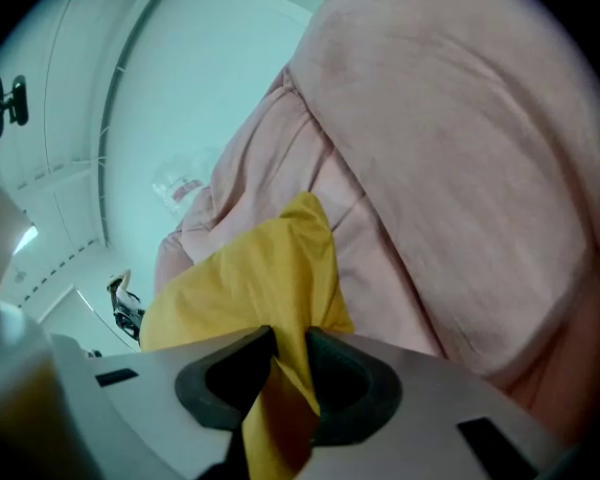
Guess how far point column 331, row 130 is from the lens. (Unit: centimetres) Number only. 13.7
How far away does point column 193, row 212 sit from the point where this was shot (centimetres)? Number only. 26.1
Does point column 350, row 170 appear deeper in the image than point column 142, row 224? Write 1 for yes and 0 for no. 0
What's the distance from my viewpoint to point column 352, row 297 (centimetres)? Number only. 14.2
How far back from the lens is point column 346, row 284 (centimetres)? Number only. 14.8
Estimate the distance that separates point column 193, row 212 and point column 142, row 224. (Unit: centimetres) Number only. 104.3
